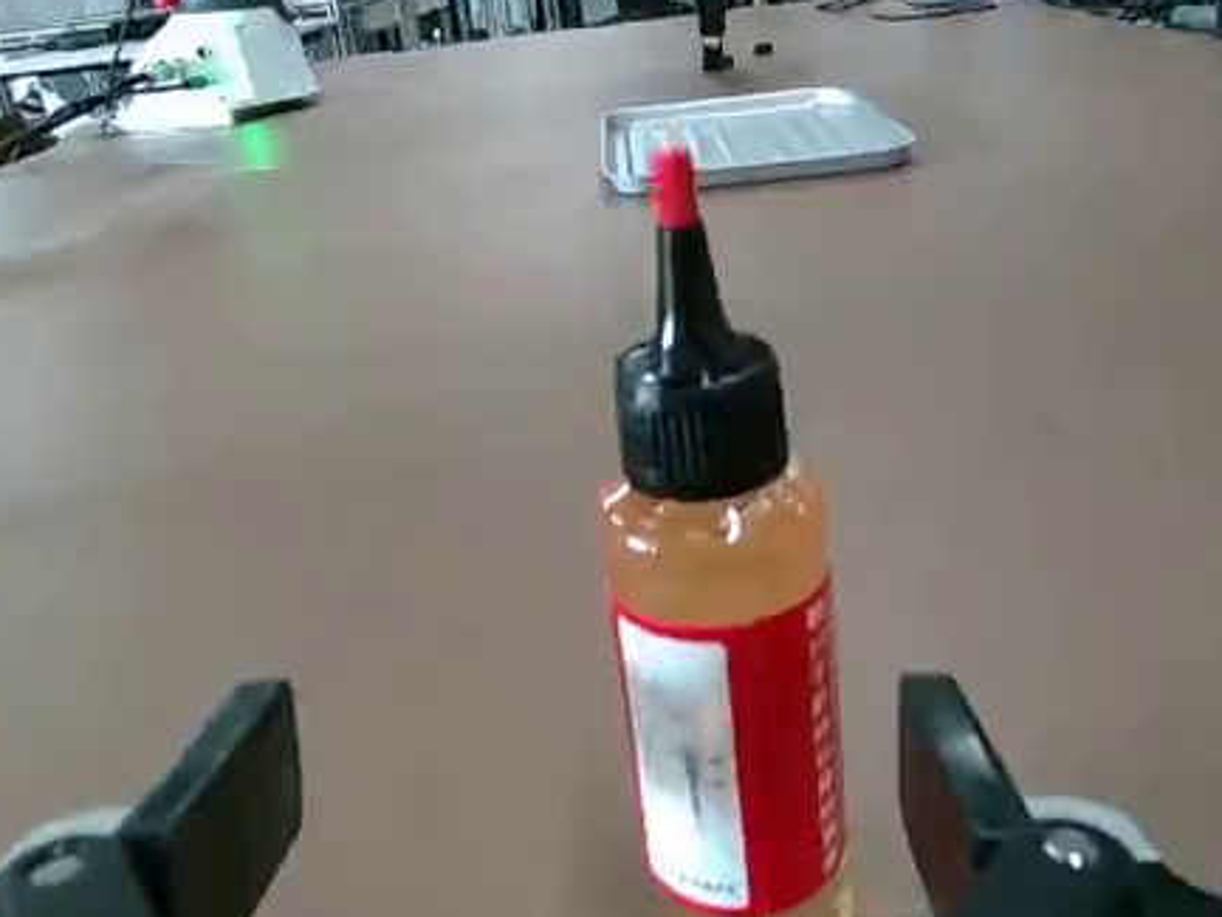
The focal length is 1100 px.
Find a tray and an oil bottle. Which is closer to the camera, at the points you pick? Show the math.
Tray: at (754, 136), depth: about 78.9 cm
Oil bottle: at (721, 639), depth: about 14.0 cm
Comparison: 14.0 < 78.9
Closer to the camera: oil bottle
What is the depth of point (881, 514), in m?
0.30
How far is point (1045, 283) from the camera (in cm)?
45.6
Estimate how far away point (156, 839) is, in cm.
10.6
